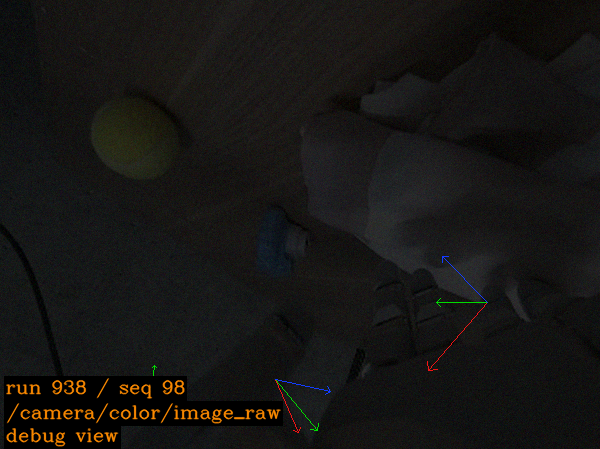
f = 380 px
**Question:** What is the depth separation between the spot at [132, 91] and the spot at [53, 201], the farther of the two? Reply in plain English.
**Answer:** The depth gap between the spot at [132, 91] and the farther spot at [53, 201] is 0.721 m.

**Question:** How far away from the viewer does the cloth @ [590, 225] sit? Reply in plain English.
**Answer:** The distance from the camera to the cloth @ [590, 225] is 0.133 m.

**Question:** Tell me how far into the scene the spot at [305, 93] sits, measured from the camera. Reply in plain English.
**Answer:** The spot at [305, 93] has a depth from the camera of 0.273 m.

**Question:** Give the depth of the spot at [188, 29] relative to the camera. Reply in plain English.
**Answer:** Seen from the camera, the spot at [188, 29] lies at a depth of 0.290 m.

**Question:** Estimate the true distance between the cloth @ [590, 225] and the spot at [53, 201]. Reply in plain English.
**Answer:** From the cloth @ [590, 225] to the spot at [53, 201] it is 1.264 m.

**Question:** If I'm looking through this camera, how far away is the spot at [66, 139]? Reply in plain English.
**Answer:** The range from the camera to the spot at [66, 139] is 0.837 m.

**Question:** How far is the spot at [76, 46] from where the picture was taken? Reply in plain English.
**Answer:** In this image, the depth of the spot at [76, 46] is roughly 0.424 m.

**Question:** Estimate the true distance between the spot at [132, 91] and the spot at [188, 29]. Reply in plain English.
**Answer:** The spot at [132, 91] and the spot at [188, 29] are 0.170 m apart.

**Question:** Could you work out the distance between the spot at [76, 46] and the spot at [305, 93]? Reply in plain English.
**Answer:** Straight-line distance, the spot at [76, 46] to the spot at [305, 93]: 0.269 m.

